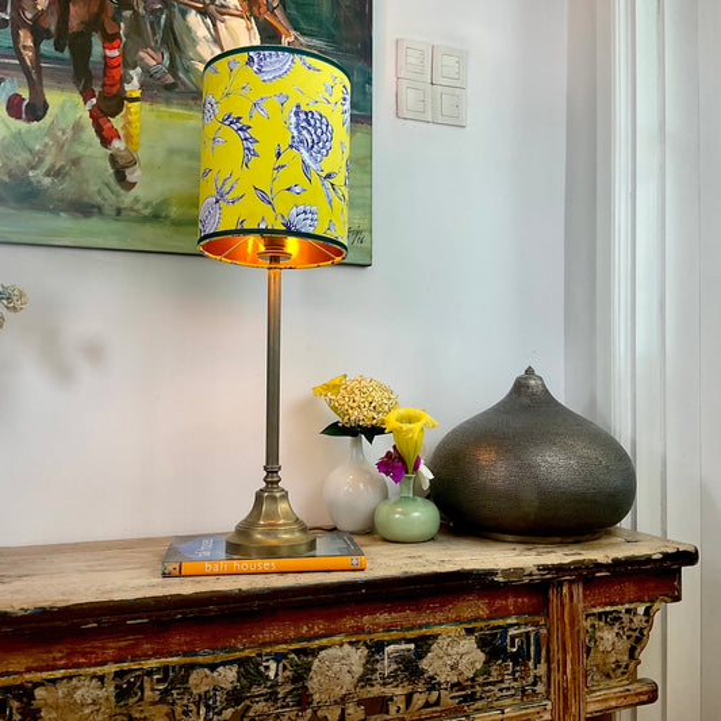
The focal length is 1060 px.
Between the white ceramic vase at pixel (x=355, y=491) and the orange book at pixel (x=223, y=563), the distance is 0.3 metres.
Between the table lamp at pixel (x=275, y=217) and the green ceramic vase at pixel (x=407, y=516), the distance is 0.5 metres.
Between the point at (x=299, y=540) and the point at (x=119, y=65), the distance is 0.9 metres.
Between the point at (x=718, y=322) and the point at (x=213, y=29), the distance is 1.0 metres.
The estimated depth of the green ceramic vase at pixel (x=407, y=516) from the camera is 1.7 metres.
The table lamp lies at roughly 1.6 metres from the camera.
Out of the white ceramic vase at pixel (x=355, y=491) and the orange book, the one further from the camera is the white ceramic vase.
